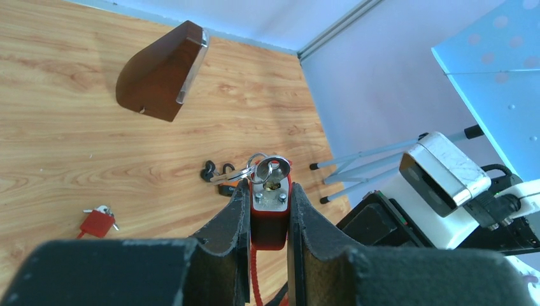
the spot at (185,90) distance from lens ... 18.9 inches.
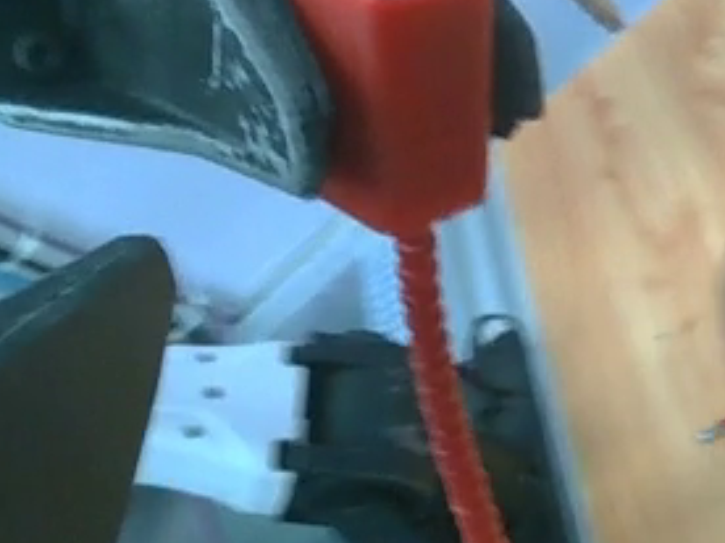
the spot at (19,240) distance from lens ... 33.0 inches.
